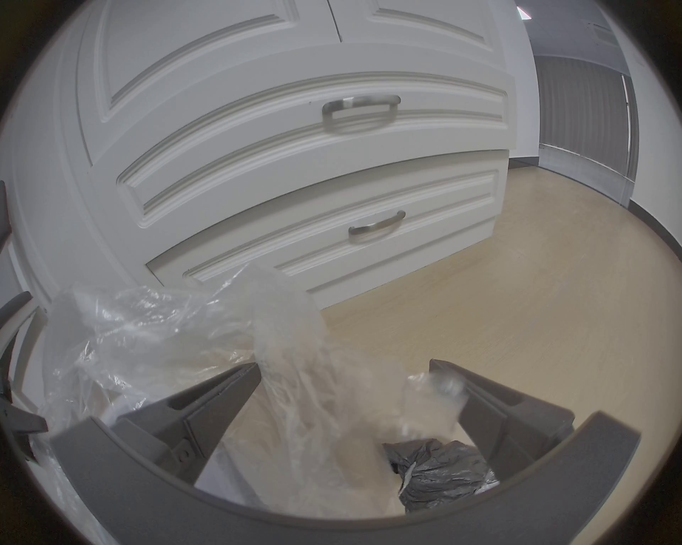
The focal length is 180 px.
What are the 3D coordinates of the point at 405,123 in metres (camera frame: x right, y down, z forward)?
(0.093, -0.215, 0.211)

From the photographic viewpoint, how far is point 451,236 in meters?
0.40

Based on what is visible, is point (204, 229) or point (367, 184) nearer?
point (204, 229)

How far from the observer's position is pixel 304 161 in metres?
0.21

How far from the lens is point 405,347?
0.30m

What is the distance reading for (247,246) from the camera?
26.8 cm

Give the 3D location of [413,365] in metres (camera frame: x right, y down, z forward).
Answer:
(0.120, 0.153, 0.275)

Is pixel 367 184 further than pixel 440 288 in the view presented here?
No

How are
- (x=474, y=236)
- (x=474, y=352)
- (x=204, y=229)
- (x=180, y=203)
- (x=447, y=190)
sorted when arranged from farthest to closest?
1. (x=474, y=236)
2. (x=447, y=190)
3. (x=474, y=352)
4. (x=204, y=229)
5. (x=180, y=203)

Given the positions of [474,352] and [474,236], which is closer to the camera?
[474,352]

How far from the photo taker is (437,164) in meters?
0.28

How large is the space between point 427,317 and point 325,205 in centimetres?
27.8

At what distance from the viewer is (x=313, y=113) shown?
0.586 ft

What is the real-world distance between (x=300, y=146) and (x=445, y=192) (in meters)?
0.28

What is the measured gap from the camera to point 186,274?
0.26 metres

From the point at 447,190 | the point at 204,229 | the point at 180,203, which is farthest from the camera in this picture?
the point at 447,190

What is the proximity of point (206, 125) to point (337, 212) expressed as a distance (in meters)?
0.22

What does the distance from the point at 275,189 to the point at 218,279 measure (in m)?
0.18

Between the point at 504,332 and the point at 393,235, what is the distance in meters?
0.28

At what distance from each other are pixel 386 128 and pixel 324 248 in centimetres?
20.9

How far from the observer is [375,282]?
411mm

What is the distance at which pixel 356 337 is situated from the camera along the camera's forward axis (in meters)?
0.34

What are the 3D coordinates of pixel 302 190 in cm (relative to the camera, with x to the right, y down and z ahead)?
(-5.4, -11.6, 24.2)
